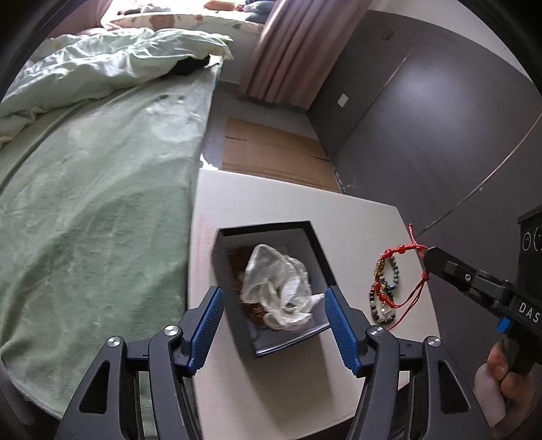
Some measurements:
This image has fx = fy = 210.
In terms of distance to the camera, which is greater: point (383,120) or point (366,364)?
point (383,120)
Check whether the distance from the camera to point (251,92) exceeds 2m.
no
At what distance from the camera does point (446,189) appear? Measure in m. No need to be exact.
about 0.55m
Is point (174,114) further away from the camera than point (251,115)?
no
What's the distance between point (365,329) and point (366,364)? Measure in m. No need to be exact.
about 0.02m
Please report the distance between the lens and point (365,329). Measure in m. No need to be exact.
about 0.08m
